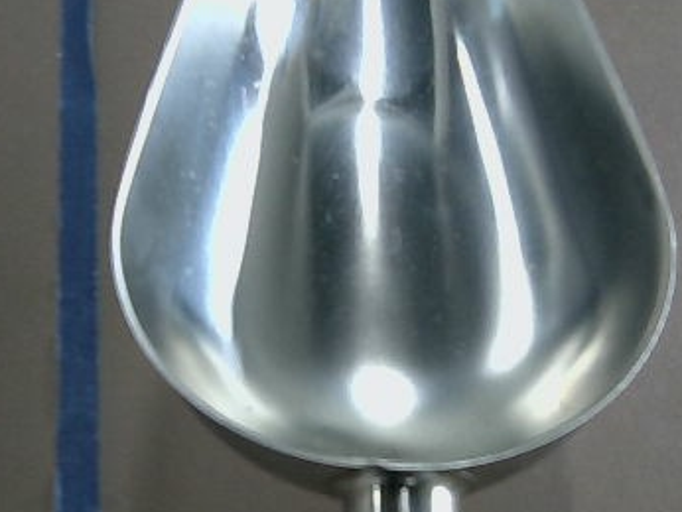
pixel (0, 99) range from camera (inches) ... 10
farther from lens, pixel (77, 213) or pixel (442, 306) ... pixel (77, 213)
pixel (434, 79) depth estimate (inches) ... 8
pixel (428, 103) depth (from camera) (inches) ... 8
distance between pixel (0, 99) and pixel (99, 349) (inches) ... 3
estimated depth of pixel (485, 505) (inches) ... 8
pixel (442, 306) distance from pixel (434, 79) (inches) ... 2
